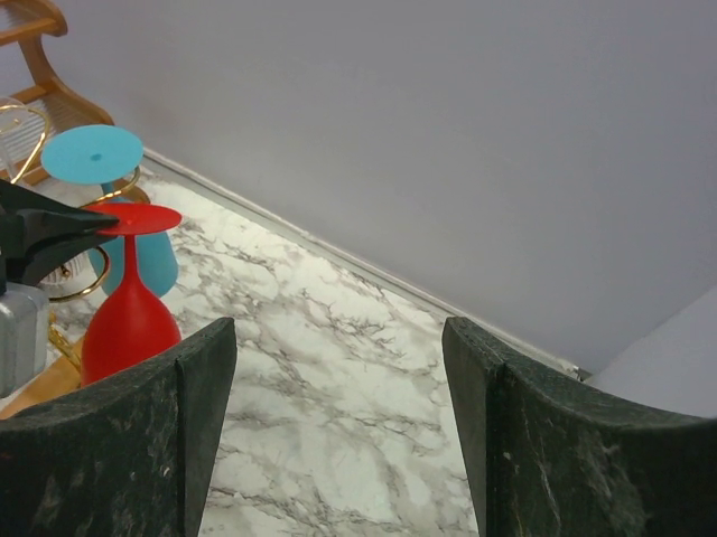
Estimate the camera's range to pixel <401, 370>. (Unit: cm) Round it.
69 cm, roughly.
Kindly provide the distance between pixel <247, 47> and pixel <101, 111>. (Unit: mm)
Looks like 242 mm.
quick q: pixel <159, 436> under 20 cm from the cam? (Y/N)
Y
